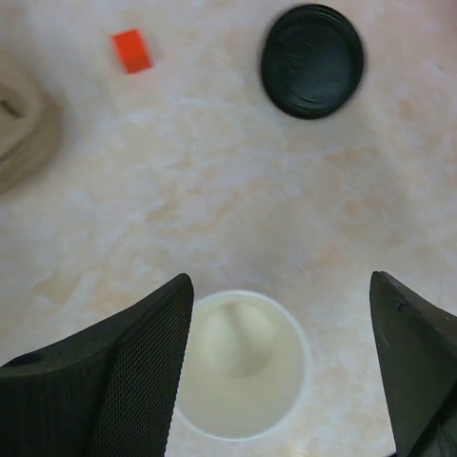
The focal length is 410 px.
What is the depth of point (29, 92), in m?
0.283
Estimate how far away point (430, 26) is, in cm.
40.7
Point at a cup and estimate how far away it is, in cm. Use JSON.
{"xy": [248, 356], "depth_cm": 35.2}
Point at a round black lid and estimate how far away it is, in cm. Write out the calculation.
Location: (311, 62)
Endpoints: (261, 61), (364, 61)
Size in the image = 364 − 261 = 103 px
Physical size ≈ 9.0 cm
Distance from the camera = focal length × physical size / size in the image = 410 × 9.0 / 103 = 35.8 cm
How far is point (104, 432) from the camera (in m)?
0.074
